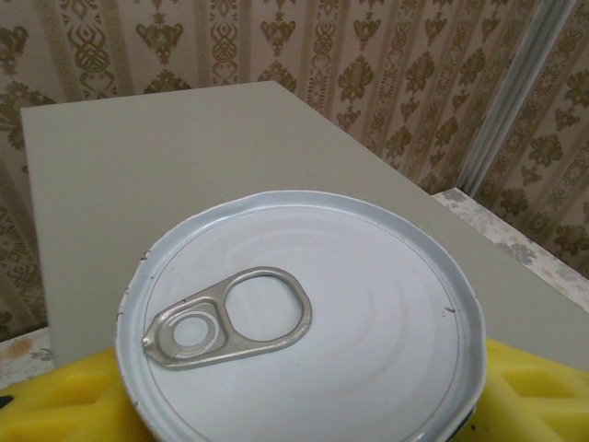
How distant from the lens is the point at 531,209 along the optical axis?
0.809 meters

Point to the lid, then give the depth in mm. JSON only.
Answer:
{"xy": [298, 318], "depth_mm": 76}

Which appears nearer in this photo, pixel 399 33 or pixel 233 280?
pixel 233 280

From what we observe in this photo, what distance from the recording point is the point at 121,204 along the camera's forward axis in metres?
0.190

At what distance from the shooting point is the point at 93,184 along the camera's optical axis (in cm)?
20.0

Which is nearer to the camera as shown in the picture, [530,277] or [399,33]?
[530,277]

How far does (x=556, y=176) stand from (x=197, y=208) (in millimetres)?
818

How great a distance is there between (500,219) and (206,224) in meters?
0.865

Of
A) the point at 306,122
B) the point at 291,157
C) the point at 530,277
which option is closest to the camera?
the point at 530,277

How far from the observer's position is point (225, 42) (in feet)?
1.367

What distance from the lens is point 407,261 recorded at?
88 mm

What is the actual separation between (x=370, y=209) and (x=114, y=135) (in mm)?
210

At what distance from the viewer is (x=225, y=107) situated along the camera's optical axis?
29.2 centimetres

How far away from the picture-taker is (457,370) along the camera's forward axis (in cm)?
7.0

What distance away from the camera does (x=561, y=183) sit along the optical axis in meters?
0.740

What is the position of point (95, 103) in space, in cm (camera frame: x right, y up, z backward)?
(-15.5, 9.0, -27.2)

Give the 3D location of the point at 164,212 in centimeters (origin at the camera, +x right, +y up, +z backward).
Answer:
(-7.1, 0.5, -18.9)

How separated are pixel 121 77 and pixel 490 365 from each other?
42.7cm
